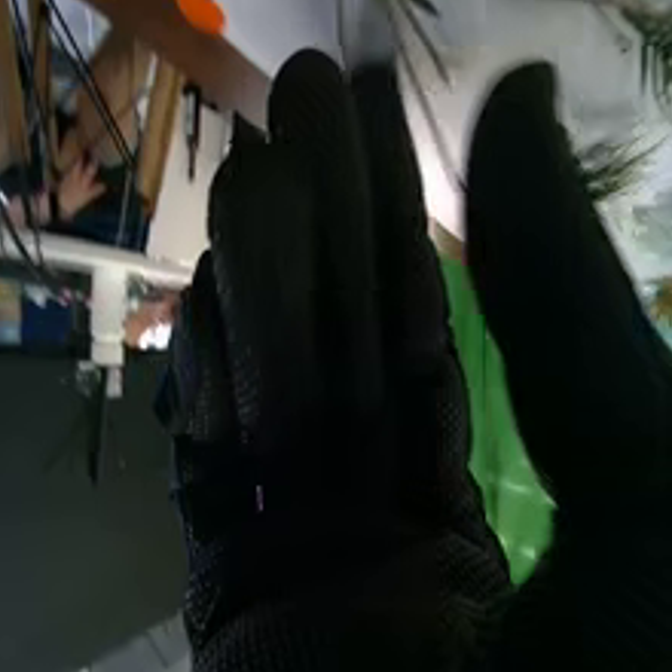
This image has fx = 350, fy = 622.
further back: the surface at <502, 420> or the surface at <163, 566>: The surface at <502, 420>
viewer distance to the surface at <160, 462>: 75.8 centimetres
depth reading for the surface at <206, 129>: 181.2 centimetres
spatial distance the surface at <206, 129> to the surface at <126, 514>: 139.7 centimetres
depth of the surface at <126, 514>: 70.4 centimetres
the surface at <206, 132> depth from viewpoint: 181.2 centimetres
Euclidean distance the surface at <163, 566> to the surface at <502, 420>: 114.0 centimetres
